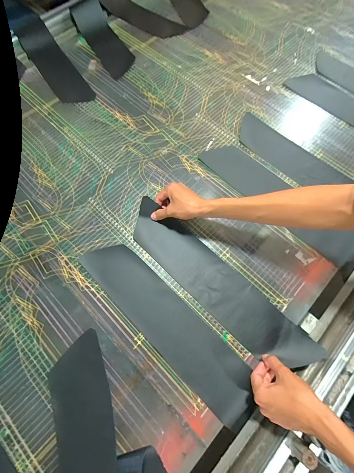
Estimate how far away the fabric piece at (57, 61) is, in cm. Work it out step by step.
Edge pixels: (26, 20), (85, 102)
Actual span ≈ 32.1 cm
Span in pixels = √((85 - 26)² + (102 - 20)²) = 101 px
Focal length ≈ 220 px
Distance = focal length × actual span / span in pixels = 220 × 32.1 / 101 = 69.9 cm
